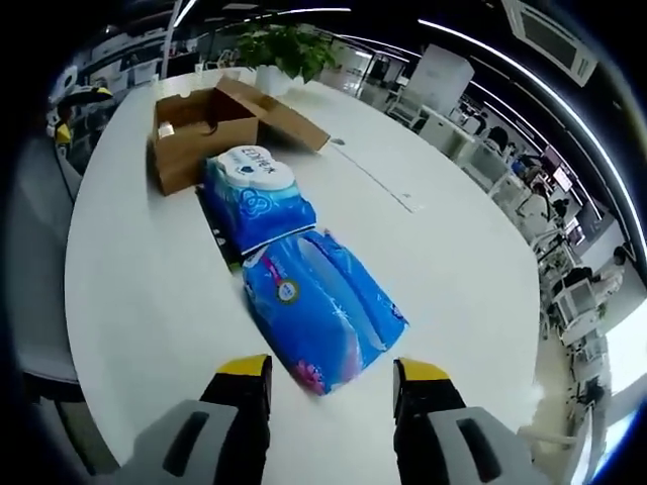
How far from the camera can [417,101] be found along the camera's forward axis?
239.3 centimetres

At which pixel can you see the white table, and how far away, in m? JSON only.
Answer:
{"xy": [455, 273], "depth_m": 0.318}

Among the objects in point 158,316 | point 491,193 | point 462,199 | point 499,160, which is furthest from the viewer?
point 491,193

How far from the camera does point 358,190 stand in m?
0.36

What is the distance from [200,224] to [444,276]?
1.156ft

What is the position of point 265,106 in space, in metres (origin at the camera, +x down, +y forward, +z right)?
(-0.406, 0.438, -0.181)

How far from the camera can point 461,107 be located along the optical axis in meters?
3.91

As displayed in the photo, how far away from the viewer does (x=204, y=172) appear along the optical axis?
222mm

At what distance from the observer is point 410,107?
96.10 inches

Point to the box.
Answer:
(194, 130)

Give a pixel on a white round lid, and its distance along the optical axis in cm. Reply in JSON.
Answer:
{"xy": [253, 170], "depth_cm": 19.8}

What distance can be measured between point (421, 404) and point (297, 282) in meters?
0.12

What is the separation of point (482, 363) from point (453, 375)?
0.241 ft

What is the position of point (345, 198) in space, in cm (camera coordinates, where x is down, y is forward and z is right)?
(-9.7, 33.1, 1.8)

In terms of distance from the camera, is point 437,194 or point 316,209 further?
point 437,194

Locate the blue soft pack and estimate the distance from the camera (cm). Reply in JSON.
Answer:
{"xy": [322, 307], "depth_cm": 15.1}

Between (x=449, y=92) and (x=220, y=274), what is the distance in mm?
5845

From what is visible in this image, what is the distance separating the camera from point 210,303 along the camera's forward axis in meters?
0.18

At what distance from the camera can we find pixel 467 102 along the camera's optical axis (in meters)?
3.77

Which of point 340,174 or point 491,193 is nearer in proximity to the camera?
point 340,174

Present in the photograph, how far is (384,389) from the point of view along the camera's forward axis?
0.18 meters
